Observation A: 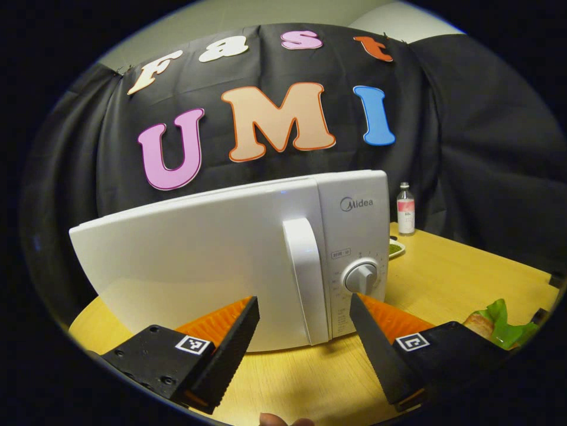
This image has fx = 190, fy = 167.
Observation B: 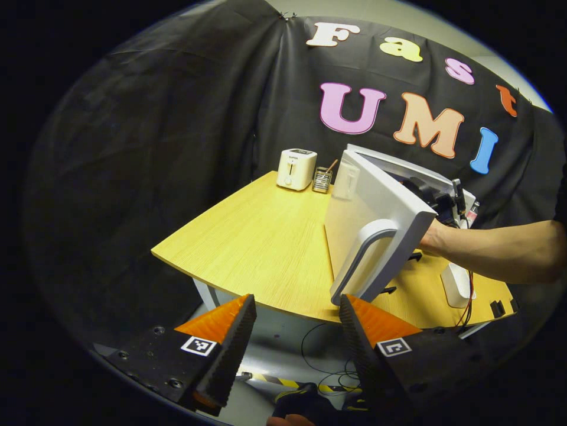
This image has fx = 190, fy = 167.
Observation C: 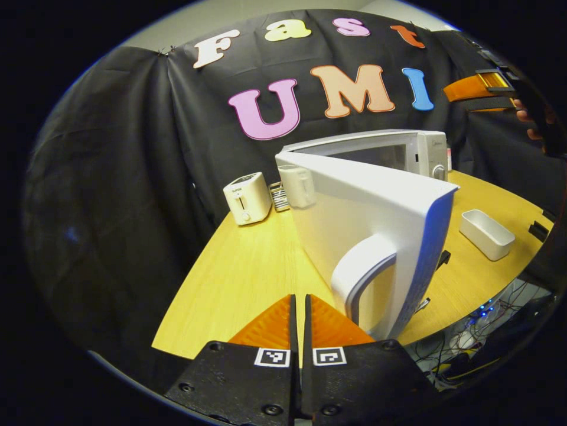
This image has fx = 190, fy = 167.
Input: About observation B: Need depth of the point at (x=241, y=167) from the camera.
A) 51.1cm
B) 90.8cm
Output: B
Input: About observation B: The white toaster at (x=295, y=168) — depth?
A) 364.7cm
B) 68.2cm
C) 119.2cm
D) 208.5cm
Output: B
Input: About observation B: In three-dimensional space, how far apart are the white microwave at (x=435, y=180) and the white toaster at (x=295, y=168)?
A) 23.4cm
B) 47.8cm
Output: B
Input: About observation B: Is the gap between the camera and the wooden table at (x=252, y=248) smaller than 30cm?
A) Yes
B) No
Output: B
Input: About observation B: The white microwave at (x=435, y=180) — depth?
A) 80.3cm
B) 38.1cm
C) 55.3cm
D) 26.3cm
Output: B
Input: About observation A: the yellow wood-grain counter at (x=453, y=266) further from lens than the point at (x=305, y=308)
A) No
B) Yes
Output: B
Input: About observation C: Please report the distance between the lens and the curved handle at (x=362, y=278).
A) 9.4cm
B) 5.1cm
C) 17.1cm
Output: A
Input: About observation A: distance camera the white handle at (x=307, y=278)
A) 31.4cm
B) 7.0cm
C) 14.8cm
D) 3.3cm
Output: C
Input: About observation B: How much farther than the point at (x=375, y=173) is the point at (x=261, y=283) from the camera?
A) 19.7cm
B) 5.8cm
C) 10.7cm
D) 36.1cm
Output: B
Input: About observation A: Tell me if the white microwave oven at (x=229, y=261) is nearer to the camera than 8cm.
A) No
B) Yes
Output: A
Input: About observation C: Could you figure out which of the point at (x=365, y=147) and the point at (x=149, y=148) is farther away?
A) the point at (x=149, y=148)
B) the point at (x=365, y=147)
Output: A
